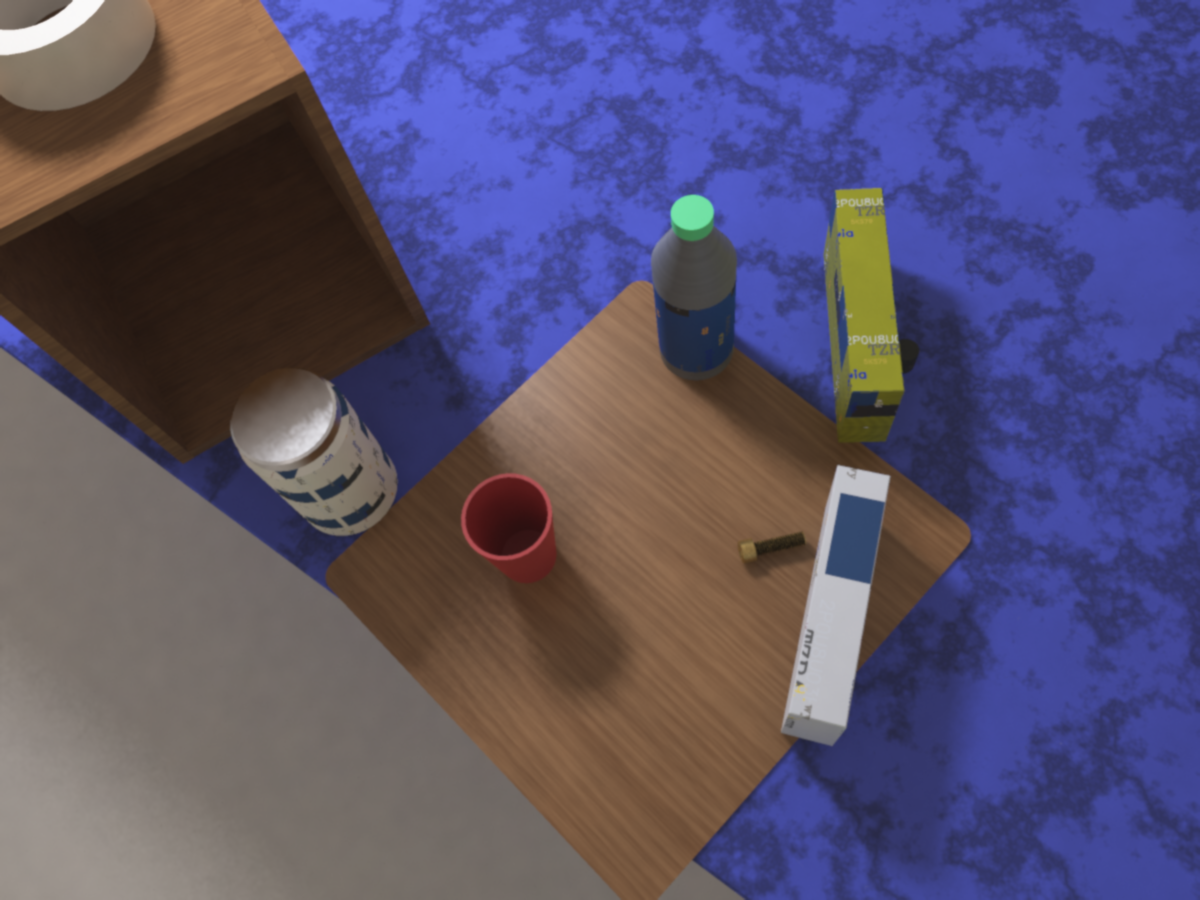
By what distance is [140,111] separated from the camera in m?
0.647

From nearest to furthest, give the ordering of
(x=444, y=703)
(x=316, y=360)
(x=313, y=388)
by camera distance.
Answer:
(x=313, y=388), (x=444, y=703), (x=316, y=360)

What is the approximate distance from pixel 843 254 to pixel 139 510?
1576mm

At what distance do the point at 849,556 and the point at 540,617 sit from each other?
25.0 centimetres

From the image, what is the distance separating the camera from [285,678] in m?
1.766

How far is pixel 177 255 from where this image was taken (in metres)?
0.980

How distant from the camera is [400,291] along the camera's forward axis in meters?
0.872

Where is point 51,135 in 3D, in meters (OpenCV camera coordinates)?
(-0.351, -0.201, 0.647)

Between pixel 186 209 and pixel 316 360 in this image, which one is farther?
pixel 186 209

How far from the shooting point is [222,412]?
90.4cm

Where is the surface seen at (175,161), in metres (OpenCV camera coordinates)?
(-0.421, -0.286, 1.002)

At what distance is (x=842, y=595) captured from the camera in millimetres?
700

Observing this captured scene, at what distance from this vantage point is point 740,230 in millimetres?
939

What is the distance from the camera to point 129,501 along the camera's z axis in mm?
1938

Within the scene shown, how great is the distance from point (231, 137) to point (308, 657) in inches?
40.56

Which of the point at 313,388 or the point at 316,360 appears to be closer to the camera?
the point at 313,388

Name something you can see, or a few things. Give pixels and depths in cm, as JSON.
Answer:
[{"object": "jar", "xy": [314, 450], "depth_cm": 71.9}, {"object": "cup", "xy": [511, 526], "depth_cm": 82.2}]

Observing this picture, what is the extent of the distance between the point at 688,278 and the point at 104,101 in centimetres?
40.9
